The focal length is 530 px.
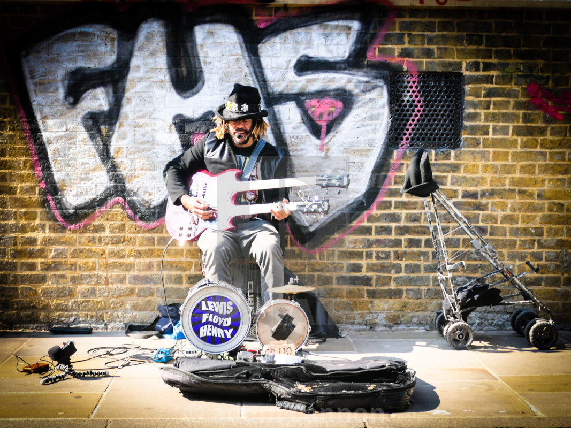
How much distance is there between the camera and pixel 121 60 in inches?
209

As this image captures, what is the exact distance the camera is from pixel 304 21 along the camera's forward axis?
5.32 metres

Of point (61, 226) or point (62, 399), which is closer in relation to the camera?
point (62, 399)

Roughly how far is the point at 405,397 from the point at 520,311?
2.38 metres

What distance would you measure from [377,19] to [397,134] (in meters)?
1.18

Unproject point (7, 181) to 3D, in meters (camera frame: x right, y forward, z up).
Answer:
(-2.84, 5.35, 0.34)

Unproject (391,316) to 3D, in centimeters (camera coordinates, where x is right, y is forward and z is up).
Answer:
(111, 550, -107)

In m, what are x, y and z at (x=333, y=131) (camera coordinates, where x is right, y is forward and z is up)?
(0.49, 5.40, 0.85)

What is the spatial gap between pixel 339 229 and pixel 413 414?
2.32 meters

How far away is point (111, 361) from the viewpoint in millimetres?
4428

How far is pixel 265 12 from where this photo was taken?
531cm

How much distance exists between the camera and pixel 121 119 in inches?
210

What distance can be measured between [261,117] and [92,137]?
5.79 feet

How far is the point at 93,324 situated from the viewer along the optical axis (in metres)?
5.44

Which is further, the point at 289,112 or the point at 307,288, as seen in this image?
the point at 289,112

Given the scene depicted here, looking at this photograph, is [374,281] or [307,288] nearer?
[307,288]

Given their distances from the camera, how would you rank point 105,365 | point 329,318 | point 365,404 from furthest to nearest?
point 329,318, point 105,365, point 365,404

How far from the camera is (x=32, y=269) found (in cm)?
539

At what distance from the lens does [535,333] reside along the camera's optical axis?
15.8 ft

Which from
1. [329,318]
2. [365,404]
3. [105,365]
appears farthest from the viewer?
[329,318]

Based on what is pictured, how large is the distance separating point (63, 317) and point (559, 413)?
4553mm

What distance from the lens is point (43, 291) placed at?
540cm

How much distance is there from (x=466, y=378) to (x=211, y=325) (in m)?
2.06
